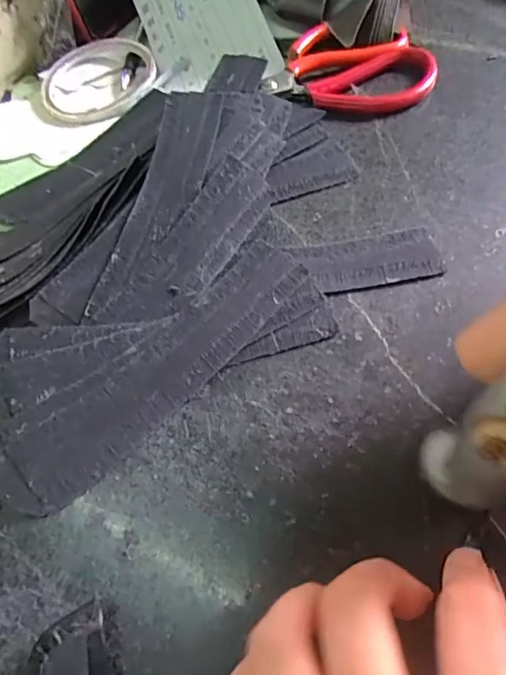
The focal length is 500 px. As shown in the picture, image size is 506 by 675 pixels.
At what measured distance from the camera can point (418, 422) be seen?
219 millimetres

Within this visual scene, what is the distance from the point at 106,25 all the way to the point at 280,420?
397mm

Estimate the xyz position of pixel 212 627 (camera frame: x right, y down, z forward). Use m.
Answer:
(-0.015, 0.107, 0.182)

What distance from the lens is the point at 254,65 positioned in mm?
336

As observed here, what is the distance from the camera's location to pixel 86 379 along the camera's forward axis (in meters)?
0.227

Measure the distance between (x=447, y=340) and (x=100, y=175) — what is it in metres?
0.255

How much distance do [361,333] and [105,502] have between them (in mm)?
140

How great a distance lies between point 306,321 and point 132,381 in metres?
0.088

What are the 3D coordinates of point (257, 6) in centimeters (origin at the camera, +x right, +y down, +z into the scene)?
(0.4, -25.3, 37.9)

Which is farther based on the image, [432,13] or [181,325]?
[432,13]

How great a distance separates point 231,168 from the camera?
267 millimetres

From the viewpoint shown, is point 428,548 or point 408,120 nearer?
point 428,548

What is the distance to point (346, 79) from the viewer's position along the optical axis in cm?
34.0

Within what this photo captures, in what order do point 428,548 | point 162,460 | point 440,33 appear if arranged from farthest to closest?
point 440,33 → point 162,460 → point 428,548

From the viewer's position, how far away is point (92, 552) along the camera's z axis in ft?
0.650

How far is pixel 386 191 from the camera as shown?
293mm

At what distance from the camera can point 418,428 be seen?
8.54 inches

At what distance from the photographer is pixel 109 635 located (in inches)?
7.19

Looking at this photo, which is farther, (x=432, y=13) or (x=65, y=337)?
(x=432, y=13)

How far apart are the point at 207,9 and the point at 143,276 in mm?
265

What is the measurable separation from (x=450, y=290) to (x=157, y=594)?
0.196m

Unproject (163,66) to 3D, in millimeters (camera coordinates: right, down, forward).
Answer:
(-73, -222, 405)

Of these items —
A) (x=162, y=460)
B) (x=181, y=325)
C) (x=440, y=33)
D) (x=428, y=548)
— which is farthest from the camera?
(x=440, y=33)
